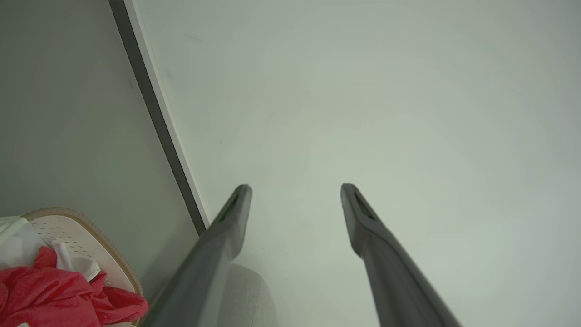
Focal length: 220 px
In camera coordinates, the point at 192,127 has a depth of 672 millimetres.
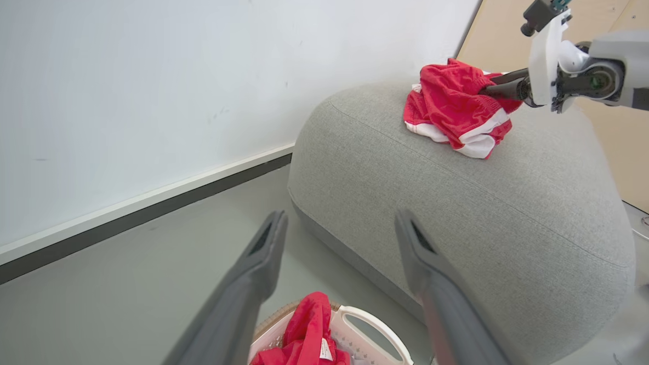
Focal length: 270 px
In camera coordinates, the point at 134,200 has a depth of 532 millimetres.
